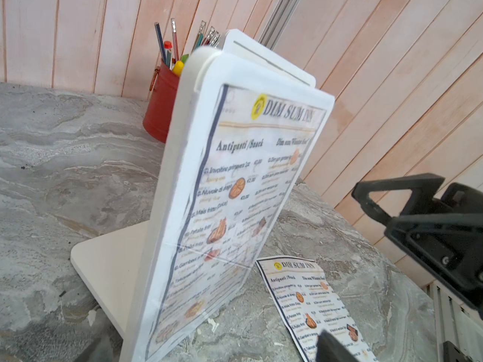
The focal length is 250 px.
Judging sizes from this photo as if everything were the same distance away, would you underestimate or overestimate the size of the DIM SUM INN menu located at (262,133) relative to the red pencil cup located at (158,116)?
Overestimate

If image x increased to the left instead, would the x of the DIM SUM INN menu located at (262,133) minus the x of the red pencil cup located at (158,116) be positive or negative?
Negative

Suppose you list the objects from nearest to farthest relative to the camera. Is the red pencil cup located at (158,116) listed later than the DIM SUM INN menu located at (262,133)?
Yes

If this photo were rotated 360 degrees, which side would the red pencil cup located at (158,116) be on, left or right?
Left

